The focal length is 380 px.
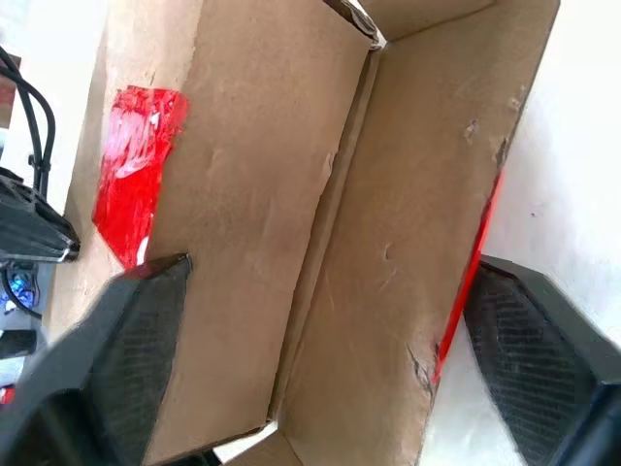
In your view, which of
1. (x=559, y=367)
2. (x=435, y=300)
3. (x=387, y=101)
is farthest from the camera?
(x=387, y=101)

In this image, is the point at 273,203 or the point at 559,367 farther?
the point at 273,203

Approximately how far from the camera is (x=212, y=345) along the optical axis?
11.0 centimetres

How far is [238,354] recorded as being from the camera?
0.402 ft

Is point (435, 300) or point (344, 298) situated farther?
point (344, 298)

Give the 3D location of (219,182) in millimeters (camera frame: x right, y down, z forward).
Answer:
(-22, -13, 98)

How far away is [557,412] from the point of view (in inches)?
2.45

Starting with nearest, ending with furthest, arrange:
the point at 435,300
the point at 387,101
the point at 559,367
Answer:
the point at 559,367 < the point at 435,300 < the point at 387,101

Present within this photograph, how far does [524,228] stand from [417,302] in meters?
0.043

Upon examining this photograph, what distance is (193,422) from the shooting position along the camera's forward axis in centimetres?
11.3

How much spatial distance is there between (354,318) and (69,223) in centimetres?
10.7

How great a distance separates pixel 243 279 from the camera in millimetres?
115

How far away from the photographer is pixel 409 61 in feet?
0.374

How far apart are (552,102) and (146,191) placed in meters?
0.113

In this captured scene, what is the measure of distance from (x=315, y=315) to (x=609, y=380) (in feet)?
0.285

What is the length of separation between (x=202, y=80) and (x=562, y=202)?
0.098m

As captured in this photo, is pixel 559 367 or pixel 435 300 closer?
pixel 559 367

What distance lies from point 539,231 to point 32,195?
0.164 m

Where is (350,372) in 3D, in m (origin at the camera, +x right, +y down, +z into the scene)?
(0.013, 0.041, 0.111)

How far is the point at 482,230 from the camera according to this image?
0.079m

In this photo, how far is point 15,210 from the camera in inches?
4.99

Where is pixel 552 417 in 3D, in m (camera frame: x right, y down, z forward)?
(0.041, 0.031, 0.063)

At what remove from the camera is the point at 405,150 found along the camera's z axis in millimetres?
108
